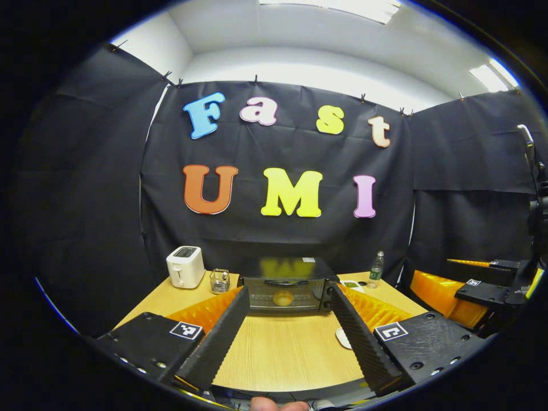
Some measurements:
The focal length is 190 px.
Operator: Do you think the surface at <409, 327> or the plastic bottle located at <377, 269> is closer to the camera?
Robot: surface at <409, 327>
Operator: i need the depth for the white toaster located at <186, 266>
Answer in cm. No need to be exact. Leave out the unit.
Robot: 65
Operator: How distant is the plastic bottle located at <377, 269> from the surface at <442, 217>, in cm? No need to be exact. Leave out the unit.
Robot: 62
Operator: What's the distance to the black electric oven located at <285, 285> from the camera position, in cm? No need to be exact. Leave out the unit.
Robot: 51
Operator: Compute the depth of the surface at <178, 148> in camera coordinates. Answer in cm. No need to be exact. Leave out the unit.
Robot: 94
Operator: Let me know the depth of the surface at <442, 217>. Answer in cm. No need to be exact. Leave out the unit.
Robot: 77
